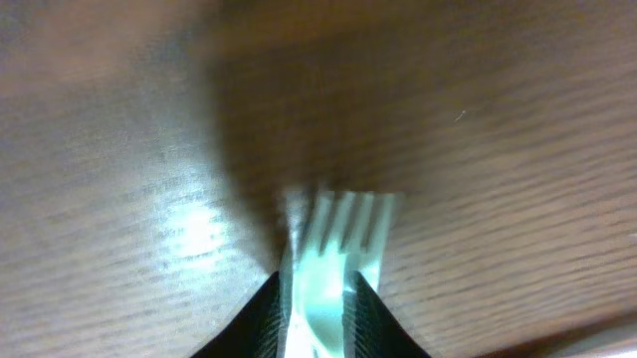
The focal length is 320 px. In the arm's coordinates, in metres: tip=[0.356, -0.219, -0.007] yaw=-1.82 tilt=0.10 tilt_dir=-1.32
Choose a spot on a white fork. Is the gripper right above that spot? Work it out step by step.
White fork: at (350, 219)
Where the gripper would land: (314, 287)
Gap right in the image ≈ 0.011 m
Gap up in the image ≈ 0.023 m
Image right, in the arm's axes = (cos(yaw), sin(yaw)) = (cos(-1.82), sin(-1.82)) = (-0.247, -0.969)
Image up, in the arm's axes = (-sin(yaw), cos(yaw)) = (0.969, -0.247)
Move = gap right × image right + gap up × image up = 0.011 × (-0.247, -0.969) + 0.023 × (0.969, -0.247) = (0.020, -0.016) m
Target = tip + move = (0.356, -0.219) + (0.020, -0.016) = (0.376, -0.235) m
Distance to move = √(0.020² + (-0.016)²) = 0.026 m
Lined up (within 0.02 m)? 0.026 ≥ 0.02, so no
